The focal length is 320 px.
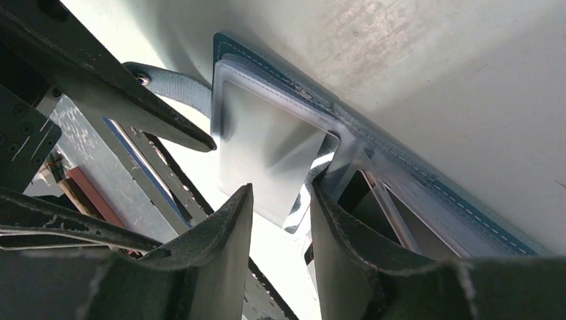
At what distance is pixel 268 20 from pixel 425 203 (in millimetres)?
84

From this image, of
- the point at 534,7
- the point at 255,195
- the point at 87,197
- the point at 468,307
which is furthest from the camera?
the point at 87,197

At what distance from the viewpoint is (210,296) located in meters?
0.061

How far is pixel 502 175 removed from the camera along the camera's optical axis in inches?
3.53

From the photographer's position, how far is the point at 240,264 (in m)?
0.101

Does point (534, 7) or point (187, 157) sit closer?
point (534, 7)

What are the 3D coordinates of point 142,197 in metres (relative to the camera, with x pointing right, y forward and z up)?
(-0.173, 0.389, -0.046)

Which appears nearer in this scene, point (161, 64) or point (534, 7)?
point (534, 7)

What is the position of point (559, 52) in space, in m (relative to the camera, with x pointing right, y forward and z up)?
(0.060, 0.067, 0.023)

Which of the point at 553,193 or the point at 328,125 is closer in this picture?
the point at 553,193

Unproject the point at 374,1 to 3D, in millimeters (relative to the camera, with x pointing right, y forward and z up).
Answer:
(25, 86, 44)

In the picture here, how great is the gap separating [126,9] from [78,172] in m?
0.548

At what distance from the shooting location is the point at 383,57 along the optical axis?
93 millimetres

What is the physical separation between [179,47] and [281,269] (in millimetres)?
170

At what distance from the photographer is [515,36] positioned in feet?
0.230

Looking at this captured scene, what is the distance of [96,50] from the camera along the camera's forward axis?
12.1 cm

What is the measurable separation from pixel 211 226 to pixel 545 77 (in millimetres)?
93

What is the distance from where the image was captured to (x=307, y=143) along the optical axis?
127 mm

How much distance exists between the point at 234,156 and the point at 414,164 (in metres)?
0.089

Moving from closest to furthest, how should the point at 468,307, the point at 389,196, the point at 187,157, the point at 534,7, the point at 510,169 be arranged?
the point at 468,307 → the point at 534,7 → the point at 510,169 → the point at 389,196 → the point at 187,157

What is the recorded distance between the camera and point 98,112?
0.155 meters

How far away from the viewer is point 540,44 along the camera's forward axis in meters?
0.068

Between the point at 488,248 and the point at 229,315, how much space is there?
0.082 m
